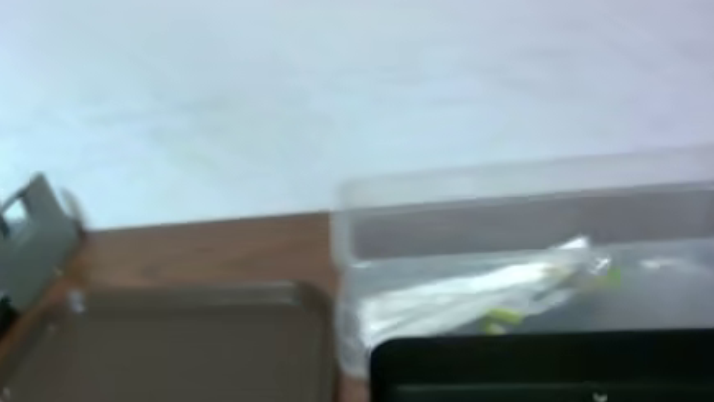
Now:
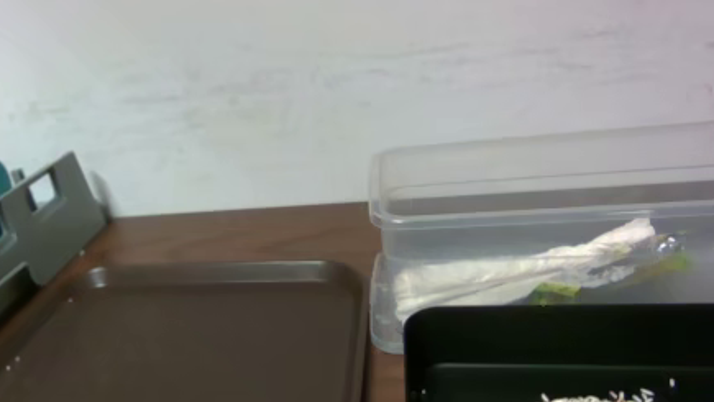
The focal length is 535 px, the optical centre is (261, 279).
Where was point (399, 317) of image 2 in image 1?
[364, 340]
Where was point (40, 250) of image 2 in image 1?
[17, 276]
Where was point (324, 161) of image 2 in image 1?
[290, 174]
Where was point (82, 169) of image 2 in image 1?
[53, 188]
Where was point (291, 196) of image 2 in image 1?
[260, 206]
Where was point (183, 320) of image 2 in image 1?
[162, 345]
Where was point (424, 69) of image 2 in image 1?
[383, 86]
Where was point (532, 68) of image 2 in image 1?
[485, 84]
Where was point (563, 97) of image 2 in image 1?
[515, 111]
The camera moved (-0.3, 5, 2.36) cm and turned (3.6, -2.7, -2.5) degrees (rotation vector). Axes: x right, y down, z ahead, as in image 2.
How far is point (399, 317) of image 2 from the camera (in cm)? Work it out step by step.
Same point in image 1: (364, 340)
Lens distortion: small
Corrected for the turn = (364, 340) rotated by (-3.6, 2.7, 2.5) degrees = (388, 380)
Shift in y = 380 - 317 = 63 px
Pixels from centre = 380 - 279 = 101 px
Depth = (focal length * move down - pixels from centre * move ahead) / shift = (535 * 5 - 101 * 2.36) / 63 = (2675 - 238.36) / 63 = 2436.64 / 63 = 38.7 cm
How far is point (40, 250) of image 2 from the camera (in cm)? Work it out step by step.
Same point in image 1: (17, 276)
Lens distortion: small
Corrected for the turn = (17, 276) rotated by (-3.6, 2.7, 2.5) degrees = (46, 299)
Shift in y = 299 - 250 = 49 px
Pixels from centre = 299 - 279 = 20 px
Depth = (focal length * move down - pixels from centre * move ahead) / shift = (535 * 5 - 20 * 2.36) / 49 = (2675 - 47.2) / 49 = 2627.8 / 49 = 53.6 cm
